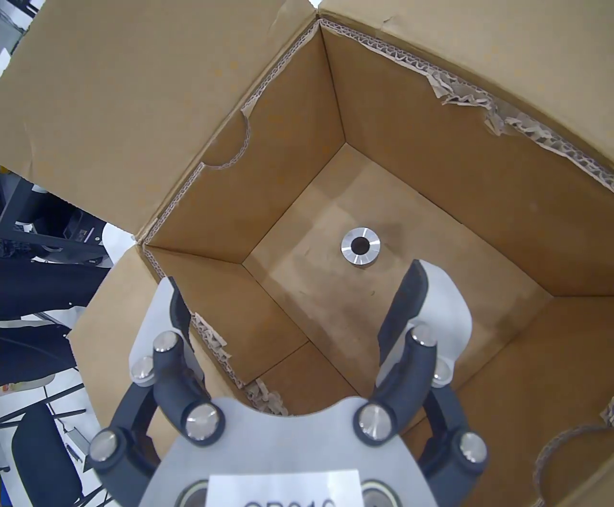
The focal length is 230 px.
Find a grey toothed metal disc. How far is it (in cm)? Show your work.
Location: (361, 245)
Opposite edges: (347, 232), (374, 260)
Size in the image = sqrt((374 - 347)^2 + (260 - 232)^2) = 39 px
Physical size ≈ 3.8 cm
Depth = focal length * physical size / size in the image = 230 * 3.8 / 39 = 22.4 cm
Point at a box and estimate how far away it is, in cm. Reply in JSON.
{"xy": [235, 134], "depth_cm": 18.5}
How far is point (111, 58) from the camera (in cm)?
13.0
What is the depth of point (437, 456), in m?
0.06
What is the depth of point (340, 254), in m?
0.28
